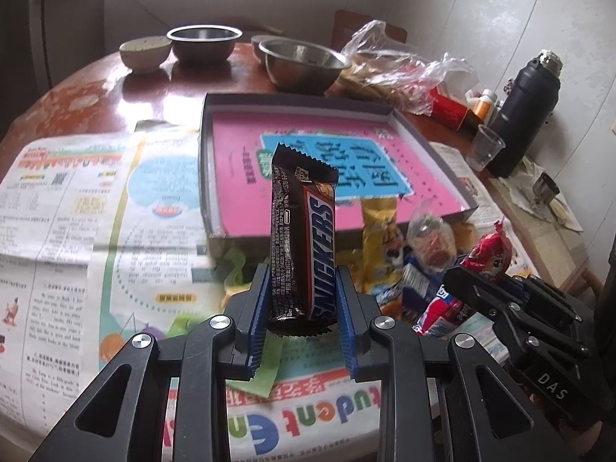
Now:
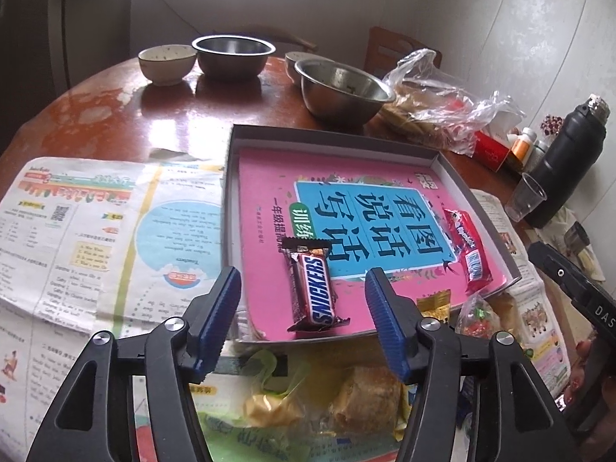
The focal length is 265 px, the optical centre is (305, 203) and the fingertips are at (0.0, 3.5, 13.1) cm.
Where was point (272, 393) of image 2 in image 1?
[240, 282]
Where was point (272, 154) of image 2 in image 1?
[241, 116]
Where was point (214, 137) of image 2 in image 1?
[191, 109]
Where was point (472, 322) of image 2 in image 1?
[424, 234]
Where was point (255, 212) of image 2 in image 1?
[227, 158]
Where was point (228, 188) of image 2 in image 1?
[204, 143]
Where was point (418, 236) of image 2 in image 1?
[373, 173]
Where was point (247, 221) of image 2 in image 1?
[221, 164]
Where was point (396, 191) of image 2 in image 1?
[353, 140]
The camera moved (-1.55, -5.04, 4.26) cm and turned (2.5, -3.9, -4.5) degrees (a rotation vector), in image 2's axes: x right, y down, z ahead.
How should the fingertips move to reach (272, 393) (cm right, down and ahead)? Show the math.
In image 1: (240, 282)
Lens distortion: too large to triangulate
Estimated depth ≈ 12.2 cm
Right of the camera ≈ -1.9 cm
Down from the camera ≈ 10.8 cm
Offset = (right, down, depth) - fingertips = (-1.9, 10.8, 12.2) - (0.0, 3.5, 13.1) = (-1.9, 7.3, -0.9) cm
If I closed now, would that point be between the fingertips? no
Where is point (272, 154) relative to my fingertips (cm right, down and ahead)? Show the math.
In image 1: (241, 116)
Lens distortion: too large to triangulate
Estimated depth ≈ 29.5 cm
Right of the camera = (x - centre x) · depth / focal length = (272 - 305) · 29.5 / 265 = -3.7 cm
Down from the camera = (y - centre y) · depth / focal length = (154 - 203) · 29.5 / 265 = -5.5 cm
Offset = (right, down, depth) - fingertips = (-3.7, -5.5, 29.5) - (0.0, 3.5, 13.1) = (-3.7, -9.0, 16.4) cm
If I closed now, would that point be between the fingertips? no
